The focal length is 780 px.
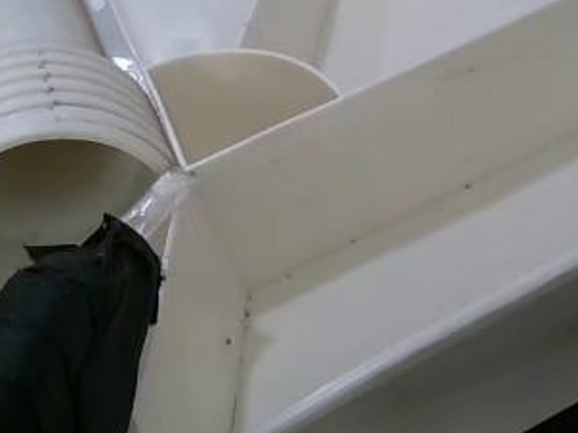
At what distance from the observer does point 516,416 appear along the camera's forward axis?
0.346 feet

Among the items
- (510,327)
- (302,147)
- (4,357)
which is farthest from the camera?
(302,147)

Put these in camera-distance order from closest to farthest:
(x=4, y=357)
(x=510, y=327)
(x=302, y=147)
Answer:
1. (x=4, y=357)
2. (x=510, y=327)
3. (x=302, y=147)

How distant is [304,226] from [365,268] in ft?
0.041

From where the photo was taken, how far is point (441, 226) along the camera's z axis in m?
0.133

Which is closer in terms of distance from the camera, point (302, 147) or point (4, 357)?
point (4, 357)

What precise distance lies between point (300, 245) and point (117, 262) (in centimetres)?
4.6

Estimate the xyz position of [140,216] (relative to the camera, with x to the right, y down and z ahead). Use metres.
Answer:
(-0.020, 0.000, 0.111)

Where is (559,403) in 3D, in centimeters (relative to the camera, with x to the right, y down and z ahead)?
(3.8, 2.6, 10.8)

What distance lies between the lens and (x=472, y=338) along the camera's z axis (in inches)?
3.52

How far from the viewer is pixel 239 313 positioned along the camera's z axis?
12.8 centimetres

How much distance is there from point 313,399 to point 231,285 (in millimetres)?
44

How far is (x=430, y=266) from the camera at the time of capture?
0.420ft

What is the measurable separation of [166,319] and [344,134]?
0.129 feet

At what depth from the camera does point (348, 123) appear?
0.395 ft

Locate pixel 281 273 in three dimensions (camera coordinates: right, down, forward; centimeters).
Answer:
(-0.1, 1.0, 13.5)

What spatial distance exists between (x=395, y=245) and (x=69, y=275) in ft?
0.214

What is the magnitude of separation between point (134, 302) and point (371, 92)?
50 millimetres

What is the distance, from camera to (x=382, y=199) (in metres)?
0.132

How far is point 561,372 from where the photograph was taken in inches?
4.04

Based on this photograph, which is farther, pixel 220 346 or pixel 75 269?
pixel 220 346

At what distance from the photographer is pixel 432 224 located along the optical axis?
0.134m

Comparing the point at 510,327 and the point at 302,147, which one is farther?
the point at 302,147
